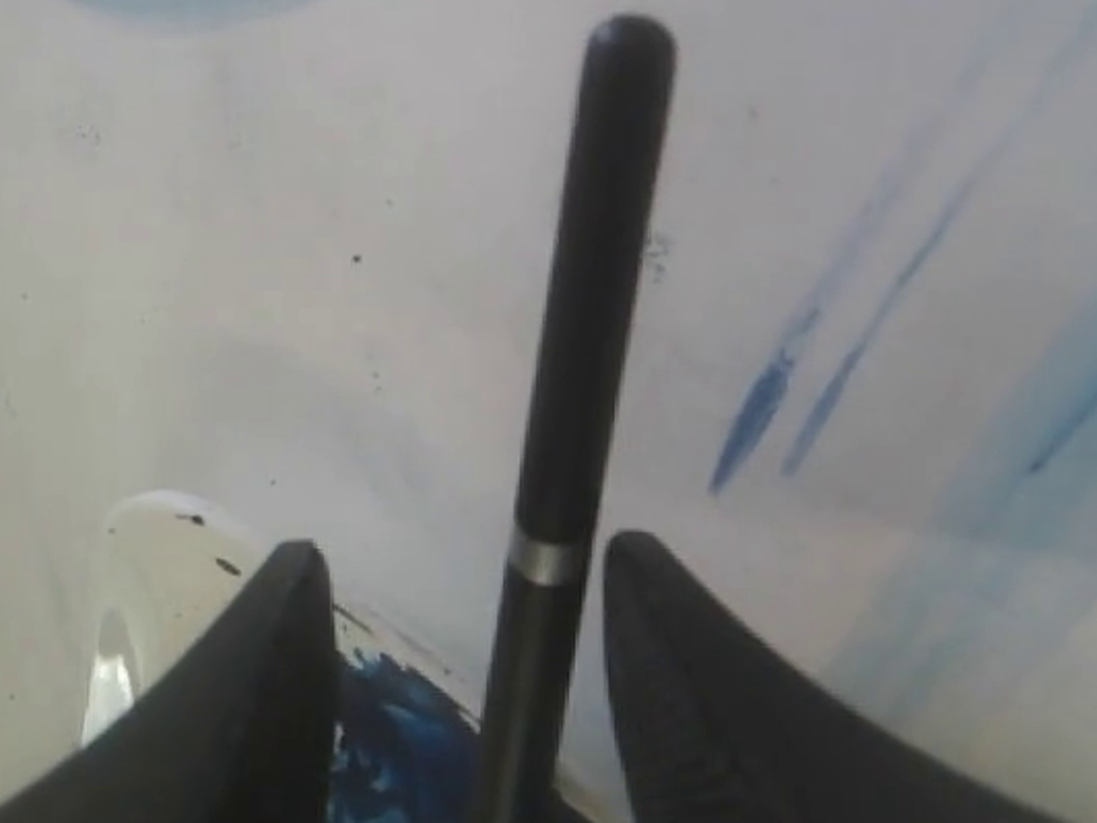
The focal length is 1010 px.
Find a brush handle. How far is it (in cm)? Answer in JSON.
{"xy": [615, 153], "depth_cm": 12.7}
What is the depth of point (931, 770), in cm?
7.0
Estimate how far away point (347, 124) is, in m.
0.162
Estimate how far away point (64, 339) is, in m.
0.241
